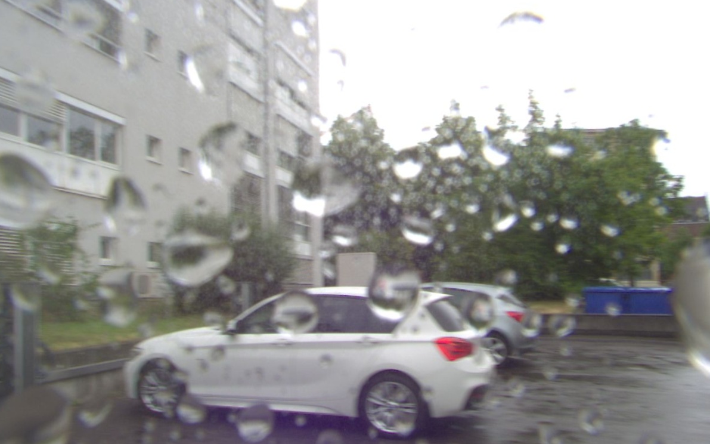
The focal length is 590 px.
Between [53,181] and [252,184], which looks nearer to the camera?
[53,181]

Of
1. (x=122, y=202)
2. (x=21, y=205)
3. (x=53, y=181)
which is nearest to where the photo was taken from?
(x=21, y=205)

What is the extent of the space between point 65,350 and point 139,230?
10.4 meters

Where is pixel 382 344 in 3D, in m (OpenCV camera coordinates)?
(0.27, 1.15, 5.65)

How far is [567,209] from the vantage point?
23081 millimetres

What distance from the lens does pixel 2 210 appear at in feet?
41.0

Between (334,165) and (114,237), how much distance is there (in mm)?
26518

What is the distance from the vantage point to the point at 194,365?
6229 mm

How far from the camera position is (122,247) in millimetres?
16117

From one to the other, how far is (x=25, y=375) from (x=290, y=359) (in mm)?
2655

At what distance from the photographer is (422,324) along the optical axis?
5690 millimetres

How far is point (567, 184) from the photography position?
24402 mm

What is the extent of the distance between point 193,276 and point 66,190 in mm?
4239

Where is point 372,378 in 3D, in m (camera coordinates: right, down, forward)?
(0.18, 1.51, 5.77)

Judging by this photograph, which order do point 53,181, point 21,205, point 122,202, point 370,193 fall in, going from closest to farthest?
point 21,205
point 53,181
point 122,202
point 370,193

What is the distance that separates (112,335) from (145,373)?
273 cm

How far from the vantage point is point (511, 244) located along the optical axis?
76.6ft

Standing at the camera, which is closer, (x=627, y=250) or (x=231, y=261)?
(x=231, y=261)

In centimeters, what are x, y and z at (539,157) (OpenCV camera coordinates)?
(741, -243, 2405)

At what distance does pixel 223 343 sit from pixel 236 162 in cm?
1704

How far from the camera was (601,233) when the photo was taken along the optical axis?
77.2 ft

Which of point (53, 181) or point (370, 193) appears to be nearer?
point (53, 181)

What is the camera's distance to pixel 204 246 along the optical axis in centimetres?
1292
